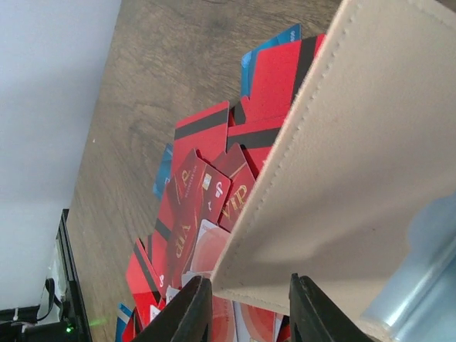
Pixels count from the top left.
The red VIP card at (201, 131): how far above or below the gripper axis, as the wrist camera sees it (centimetres)?
Answer:
Up: 0.8 centimetres
What lateral offset separates the red VIP card at (201, 131) from the gripper's fingertips (centimetres)?
Answer:
Left: 3.9 centimetres
Would moving the gripper 10 centimetres in its pointing direction leave it still before the red VIP card at (201, 131)?
Answer:
Yes
